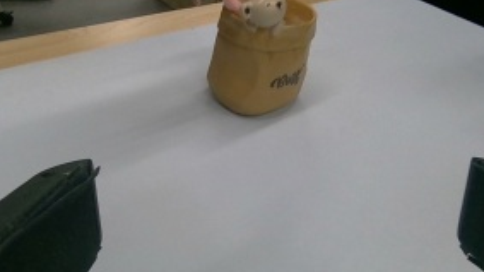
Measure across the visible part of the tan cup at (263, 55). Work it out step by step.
Real size ≈ 7.6 cm
Edges: (215, 45), (307, 64)
Apparent size = √((307 - 215)² + (64 - 45)²) = 94 px
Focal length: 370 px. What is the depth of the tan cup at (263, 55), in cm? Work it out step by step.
Depth = focal length · real size / apparent size = 370 · 7.6 / 94 = 29.9 cm
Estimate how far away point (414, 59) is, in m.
0.433
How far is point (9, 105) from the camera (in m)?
0.288
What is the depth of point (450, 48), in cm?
46.7
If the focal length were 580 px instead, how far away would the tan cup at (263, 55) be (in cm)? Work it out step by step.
Depth = focal length · real size / apparent size = 580 · 7.6 / 94 = 46.9 cm
